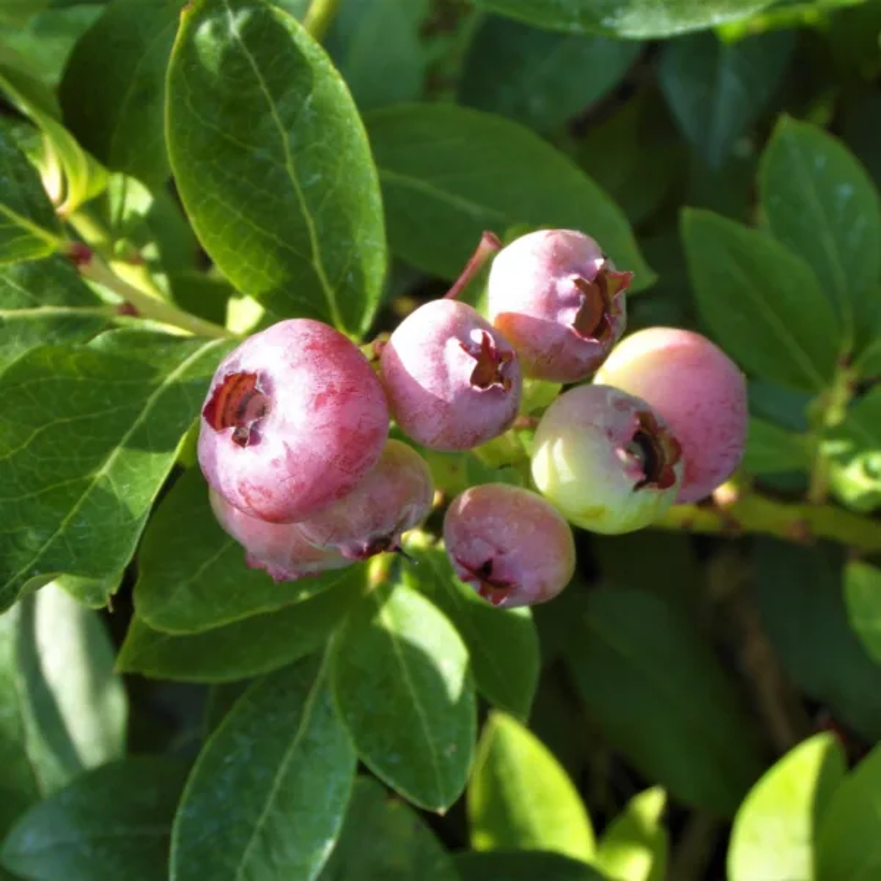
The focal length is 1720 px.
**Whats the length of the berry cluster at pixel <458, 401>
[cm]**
About 3.7 centimetres

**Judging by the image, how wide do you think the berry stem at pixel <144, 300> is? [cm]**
About 0.2 centimetres

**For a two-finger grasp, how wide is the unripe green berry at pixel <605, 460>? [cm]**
About 1.1 centimetres

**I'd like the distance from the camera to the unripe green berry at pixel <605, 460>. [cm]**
About 11.6 centimetres

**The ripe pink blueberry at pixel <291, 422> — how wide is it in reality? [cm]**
About 1.3 centimetres

